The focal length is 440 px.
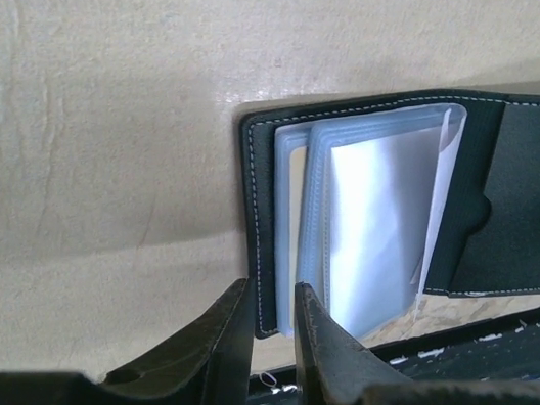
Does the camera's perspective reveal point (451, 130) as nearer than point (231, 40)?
No

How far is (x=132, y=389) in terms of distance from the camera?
0.208 feet

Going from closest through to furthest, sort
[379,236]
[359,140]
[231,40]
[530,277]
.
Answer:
[231,40] → [359,140] → [379,236] → [530,277]

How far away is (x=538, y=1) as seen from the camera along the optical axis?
154 millimetres

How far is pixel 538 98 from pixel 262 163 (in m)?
0.107

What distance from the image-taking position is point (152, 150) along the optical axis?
0.468 feet

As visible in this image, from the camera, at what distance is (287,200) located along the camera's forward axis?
6.32 inches

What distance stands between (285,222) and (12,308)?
101 mm

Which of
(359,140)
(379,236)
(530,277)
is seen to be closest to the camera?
(359,140)

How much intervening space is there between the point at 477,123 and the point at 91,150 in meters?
0.137

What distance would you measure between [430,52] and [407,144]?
3.3 centimetres

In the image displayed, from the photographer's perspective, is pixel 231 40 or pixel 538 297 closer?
pixel 231 40

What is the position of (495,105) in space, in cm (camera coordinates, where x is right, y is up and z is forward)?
(8.5, 3.6, 16.0)

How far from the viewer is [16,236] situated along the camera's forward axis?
5.70 inches

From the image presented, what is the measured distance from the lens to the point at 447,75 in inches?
6.28

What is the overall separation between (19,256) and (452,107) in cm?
15.9

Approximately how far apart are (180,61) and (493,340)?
0.833ft

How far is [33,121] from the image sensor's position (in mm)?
128

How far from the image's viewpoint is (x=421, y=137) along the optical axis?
162 mm

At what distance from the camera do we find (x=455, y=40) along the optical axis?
15.3 centimetres

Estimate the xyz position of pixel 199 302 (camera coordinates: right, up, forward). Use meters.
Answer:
(-0.029, -0.041, 0.183)

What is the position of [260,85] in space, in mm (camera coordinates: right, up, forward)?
(-3, 37, 141)

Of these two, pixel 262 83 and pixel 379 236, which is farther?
pixel 379 236
